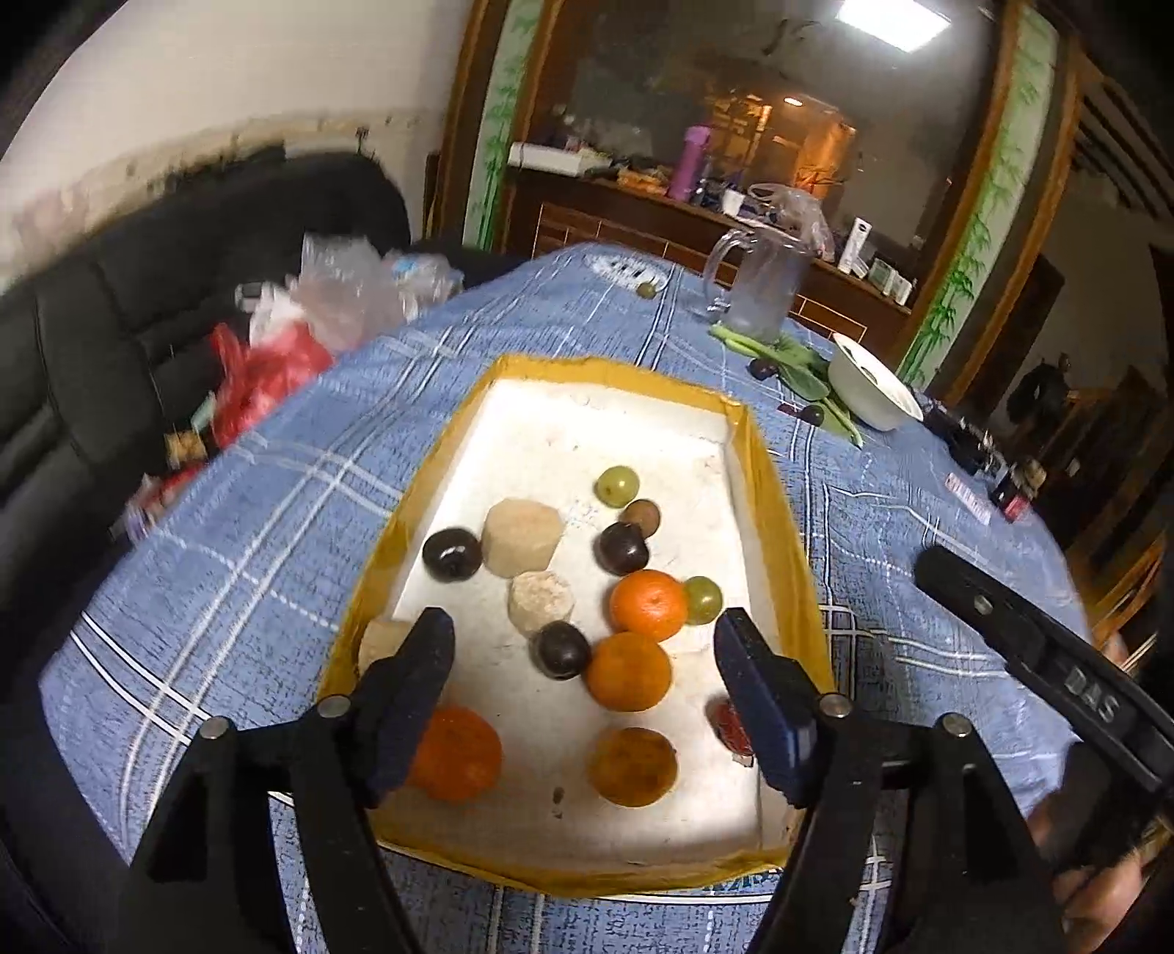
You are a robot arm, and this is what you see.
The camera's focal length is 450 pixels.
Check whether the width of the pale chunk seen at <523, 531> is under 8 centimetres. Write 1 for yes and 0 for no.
1
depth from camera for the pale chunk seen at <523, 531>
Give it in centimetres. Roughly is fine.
About 21 centimetres.
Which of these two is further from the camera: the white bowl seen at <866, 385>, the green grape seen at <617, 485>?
The white bowl.
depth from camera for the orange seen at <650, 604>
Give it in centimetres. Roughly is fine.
About 20 centimetres.
